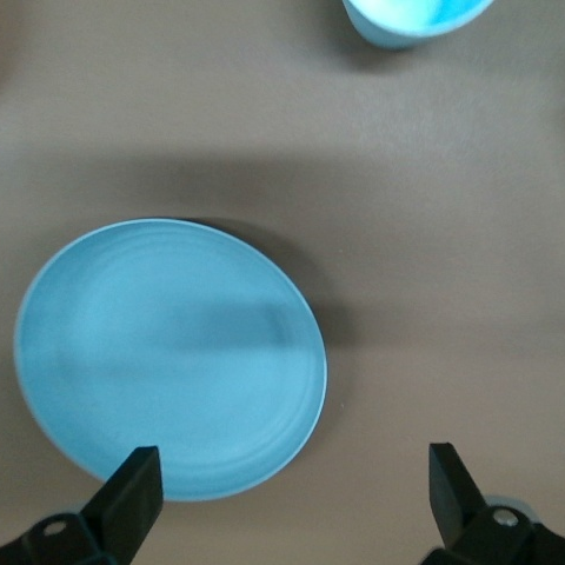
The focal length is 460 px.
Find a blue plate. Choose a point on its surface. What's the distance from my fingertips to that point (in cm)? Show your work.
Where the fingertips would meet: at (296, 450), depth: about 16.4 cm
Blue plate: at (172, 352), depth: about 31.2 cm
Forward = object depth - fingertip depth = 31.2 - 16.4 = 14.8 cm
Right of the fingertips: about -9.5 cm
Down from the fingertips: about -1.3 cm
Total distance = sqrt(forward^2 + right^2 + down^2) = sqrt(14.8^2 + (-9.5)^2 + (-1.3)^2) = 17.6 cm
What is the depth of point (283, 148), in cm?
27.7
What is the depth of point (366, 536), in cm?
35.8
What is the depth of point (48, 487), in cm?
34.6
